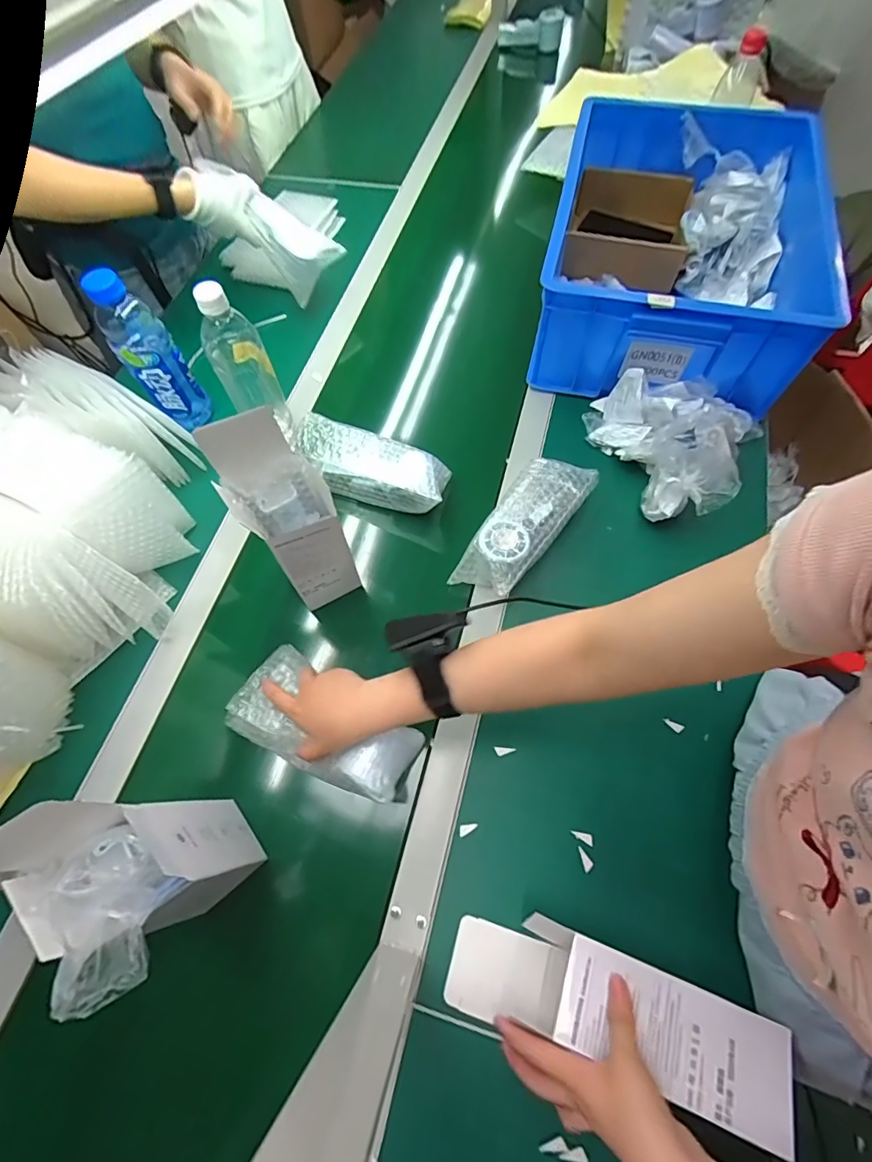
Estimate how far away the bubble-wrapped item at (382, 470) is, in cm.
63.7
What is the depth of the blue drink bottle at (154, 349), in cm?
63.6
